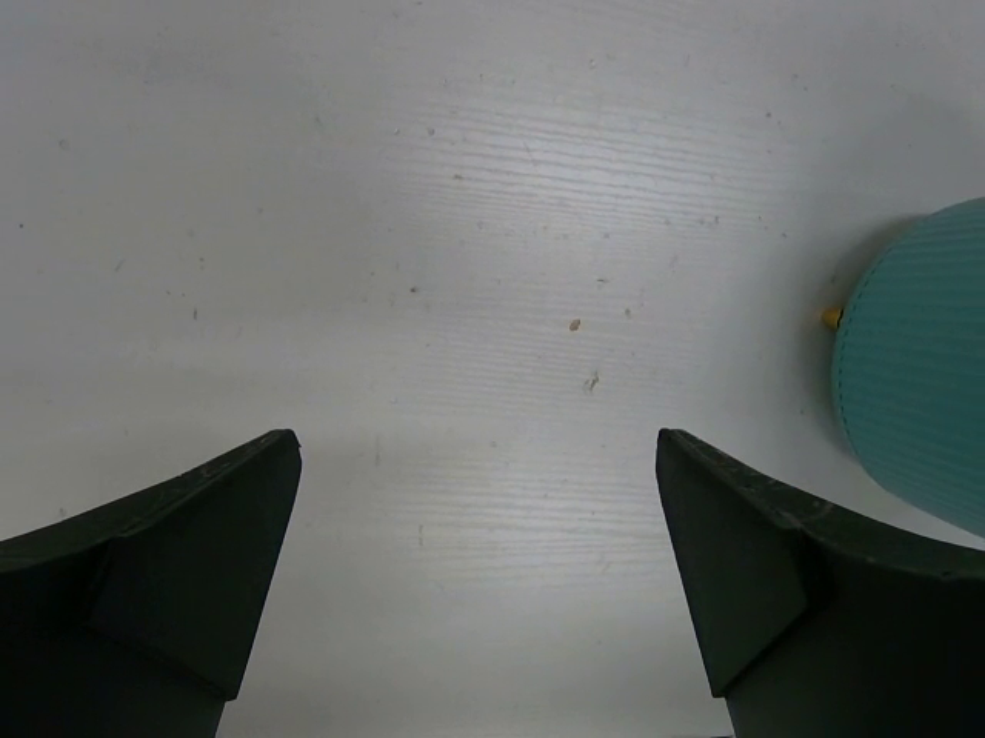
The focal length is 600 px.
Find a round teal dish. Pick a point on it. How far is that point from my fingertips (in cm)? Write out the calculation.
Where the fingertips would meet: pixel (473, 443), depth ≈ 14.9 cm
Round teal dish: pixel (908, 372), depth ≈ 22.3 cm
Forward = object depth - fingertip depth = 22.3 - 14.9 = 7.4 cm
Right of the fingertips ≈ 16.0 cm
Down from the fingertips ≈ -1.8 cm
Total distance = √(forward² + right² + down²) = √(7.4² + 16.0² + (-1.8)²) = 17.7 cm
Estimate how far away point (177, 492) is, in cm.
10.2
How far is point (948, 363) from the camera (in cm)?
20.7
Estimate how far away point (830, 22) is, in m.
0.26
